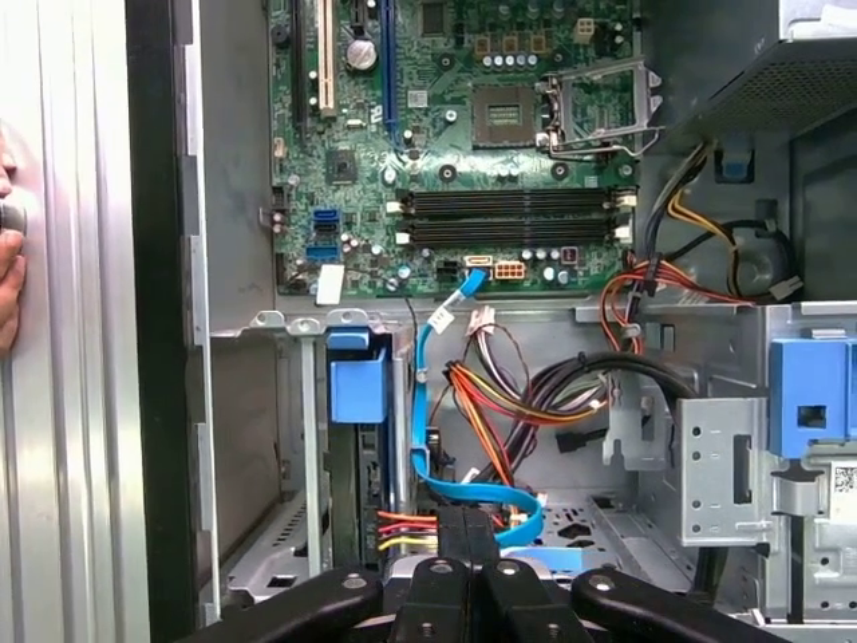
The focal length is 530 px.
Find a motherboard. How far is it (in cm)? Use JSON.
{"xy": [430, 117], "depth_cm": 35.9}
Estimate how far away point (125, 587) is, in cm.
39.9
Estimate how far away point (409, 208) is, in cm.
35.0
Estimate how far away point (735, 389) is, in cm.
23.3
